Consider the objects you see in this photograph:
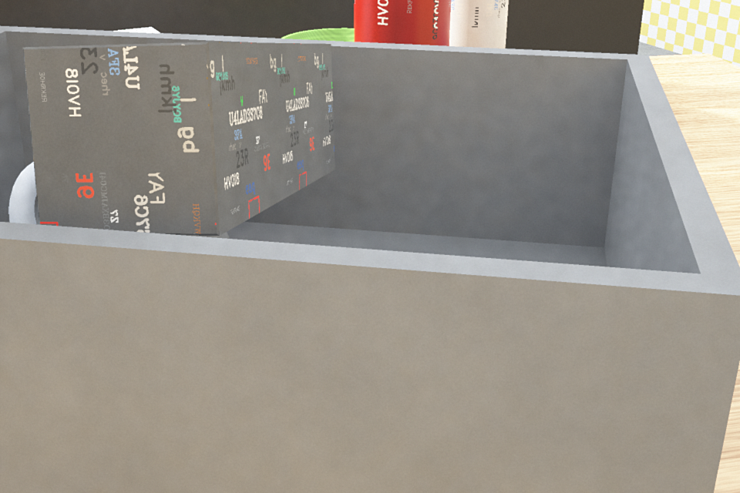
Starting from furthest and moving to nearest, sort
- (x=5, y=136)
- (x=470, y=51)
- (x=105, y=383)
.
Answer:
(x=5, y=136) > (x=470, y=51) > (x=105, y=383)

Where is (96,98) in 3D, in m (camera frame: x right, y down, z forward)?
(-0.097, -0.052, 0.343)

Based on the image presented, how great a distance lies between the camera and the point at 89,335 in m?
0.330

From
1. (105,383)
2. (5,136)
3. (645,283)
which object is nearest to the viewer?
(645,283)

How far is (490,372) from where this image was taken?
0.311 m

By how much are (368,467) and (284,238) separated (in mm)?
285

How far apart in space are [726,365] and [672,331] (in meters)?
0.020

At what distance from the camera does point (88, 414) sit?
0.344m

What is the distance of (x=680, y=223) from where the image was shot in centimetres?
34.2

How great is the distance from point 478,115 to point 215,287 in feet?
0.974

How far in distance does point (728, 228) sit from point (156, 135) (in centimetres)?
42.8

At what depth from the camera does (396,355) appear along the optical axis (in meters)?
0.314

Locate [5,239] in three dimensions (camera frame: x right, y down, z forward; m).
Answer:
(-0.120, -0.002, 0.319)

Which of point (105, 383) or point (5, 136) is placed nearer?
point (105, 383)

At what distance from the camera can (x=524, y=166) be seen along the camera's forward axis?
581mm

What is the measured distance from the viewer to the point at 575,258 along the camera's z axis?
581 mm

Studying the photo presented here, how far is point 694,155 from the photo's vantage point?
0.764 m

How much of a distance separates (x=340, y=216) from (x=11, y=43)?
230mm

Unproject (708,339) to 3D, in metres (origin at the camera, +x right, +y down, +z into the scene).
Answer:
(0.103, 0.028, 0.295)

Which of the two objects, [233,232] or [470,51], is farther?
[233,232]

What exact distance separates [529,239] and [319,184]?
13.5 cm

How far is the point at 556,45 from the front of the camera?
1.226 m
